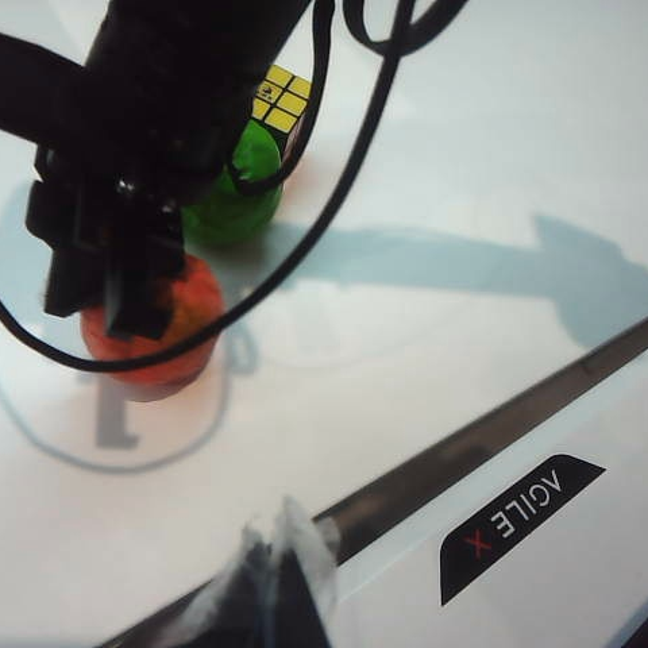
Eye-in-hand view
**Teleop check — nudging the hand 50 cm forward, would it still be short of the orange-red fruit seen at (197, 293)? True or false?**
False.

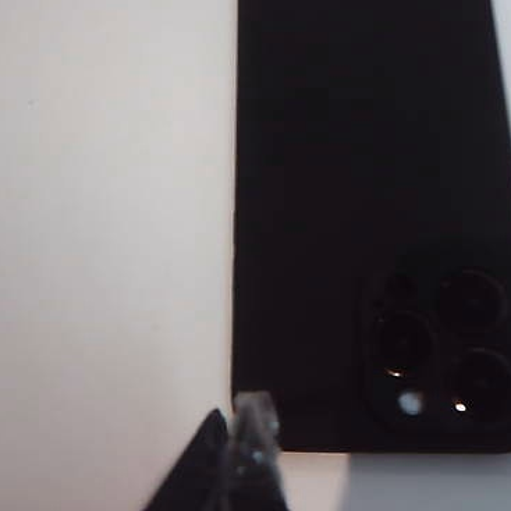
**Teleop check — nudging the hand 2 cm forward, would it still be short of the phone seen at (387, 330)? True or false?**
True.

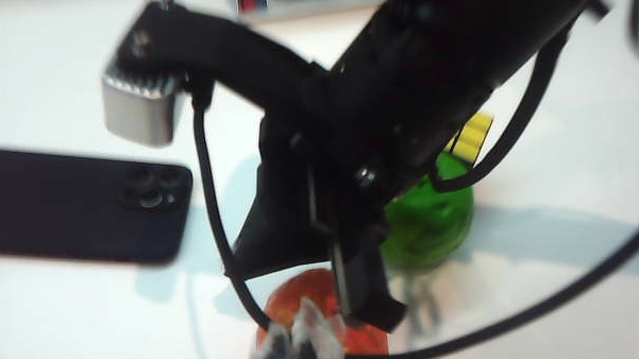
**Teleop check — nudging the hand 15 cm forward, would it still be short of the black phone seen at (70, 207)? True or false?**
True.

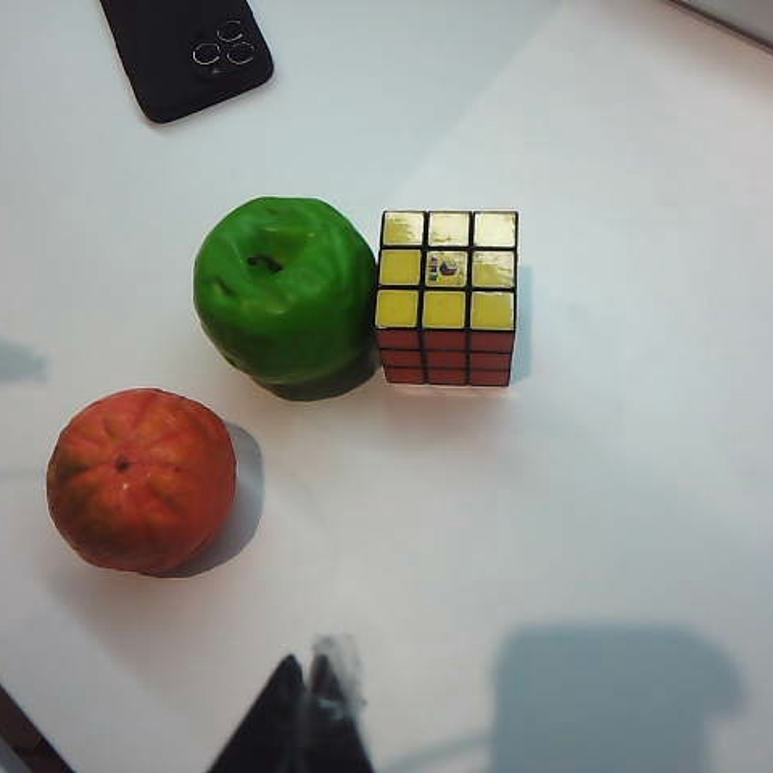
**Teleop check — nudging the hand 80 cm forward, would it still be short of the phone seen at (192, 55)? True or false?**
False.

